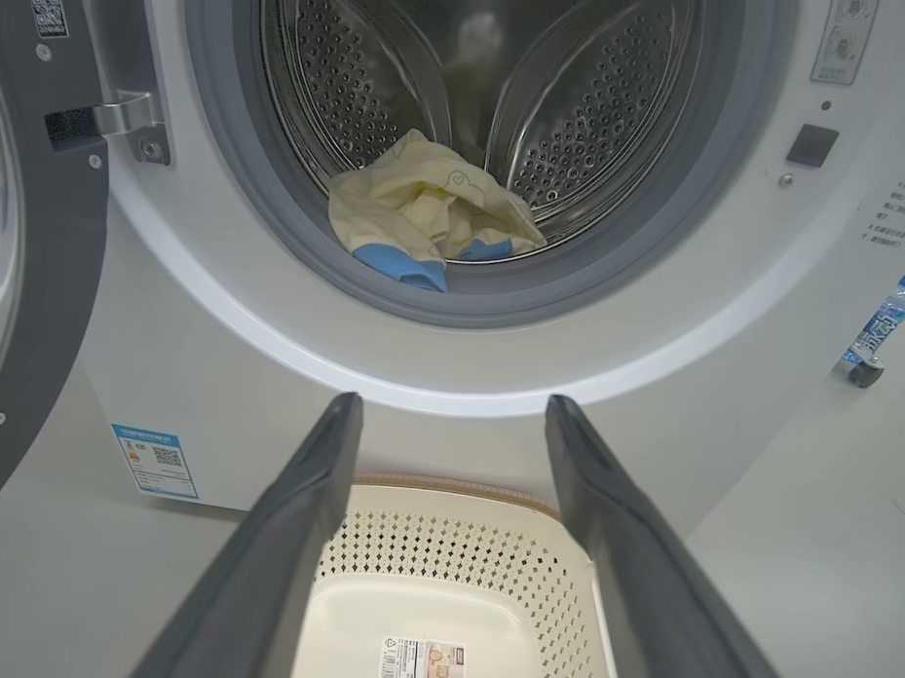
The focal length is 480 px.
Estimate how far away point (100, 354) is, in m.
0.38
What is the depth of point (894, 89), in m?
0.24
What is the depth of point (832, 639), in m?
0.51
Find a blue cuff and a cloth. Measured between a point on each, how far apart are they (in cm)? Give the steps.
Blue cuff: at (381, 256), depth ≈ 36.0 cm
Cloth: at (420, 206), depth ≈ 43.4 cm
Offset across the image ≈ 6.4 cm
Depth offset = 43.4 - 36.0 = 7.4 cm
Total distance = sqrt(offset across the image^2 + depth offset^2) = sqrt(6.4^2 + 7.4^2) = 9.8 cm
